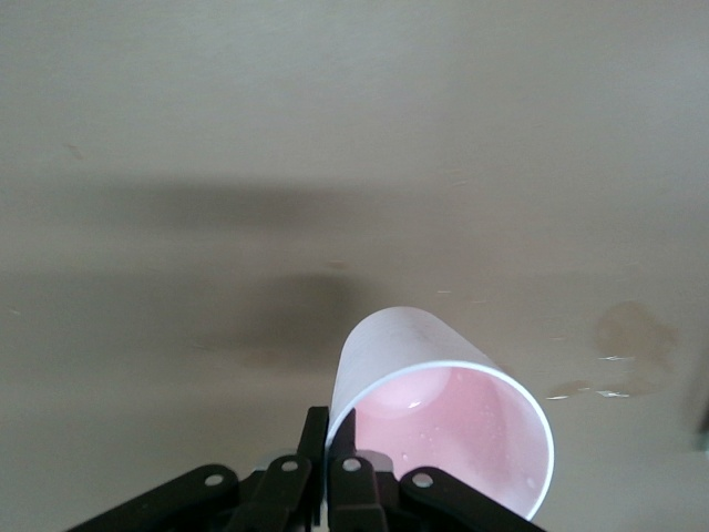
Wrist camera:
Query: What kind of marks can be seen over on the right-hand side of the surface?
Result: Brownish wet-looking spots
Query: How much distance separates the camera from pixel 342,267? Tell me briefly.
Result: 31.9 centimetres or so.
Query: What is the distance between the camera and the cup at 444,422? Tell me briefly.
Result: About 20.2 centimetres from the camera.
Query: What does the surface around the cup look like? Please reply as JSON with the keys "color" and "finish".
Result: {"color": "greyish beige", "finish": "smooth and slightly shiny"}
Query: Need to know if pixel 51,192 is further from the camera than pixel 39,432. Answer yes or no.
Result: no
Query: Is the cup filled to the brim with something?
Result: No, it isn't
Query: is pixel 204,303 nearer to camera compared to pixel 131,140
Answer yes or no.
Result: no
